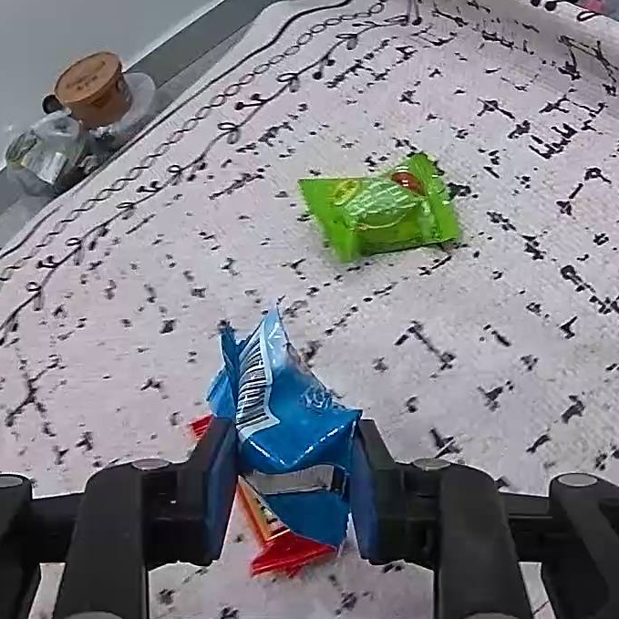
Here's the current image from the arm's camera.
Operator: Distance of the green packet seen at x=404, y=206 from the lens? Use a full sentence.
Robot: The distance from the camera to the green packet seen at x=404, y=206 is 26.4cm.
Operator: What gripper opening do I need for the green packet seen at x=404, y=206? Use a full sentence.
Robot: The green packet seen at x=404, y=206 is roughly 3.1cm across.
Operator: At what distance from the camera does the blue packet seen at x=293, y=428 appear? Use a full sentence.
Robot: The distance from the camera to the blue packet seen at x=293, y=428 is 12.8cm.
Operator: how long is the green packet seen at x=404, y=206
Use a full sentence.
Robot: The estimated length of the green packet seen at x=404, y=206 is 5.5cm.
